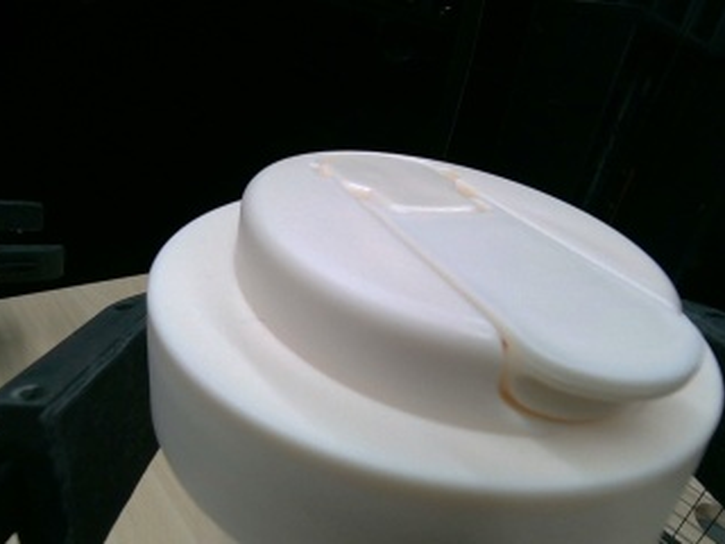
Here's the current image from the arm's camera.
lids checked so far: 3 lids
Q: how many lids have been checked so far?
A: 3 lids have been checked so far.
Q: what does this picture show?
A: a close-up of a round container with a stepped lid that has a flip-style tab on top, with dark gripper parts on either side.
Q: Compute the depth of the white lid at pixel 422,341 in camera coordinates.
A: 0.05 meters
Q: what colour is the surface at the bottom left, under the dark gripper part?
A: light tan
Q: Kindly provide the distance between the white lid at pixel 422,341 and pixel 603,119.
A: 1.63 meters
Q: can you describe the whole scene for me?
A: a white container with a raised round lid fills most of the view, and there are brownish stains around the tab on top. dark gripper parts sit at the sides, with a pale wood-like surface below. the background is mostly black.
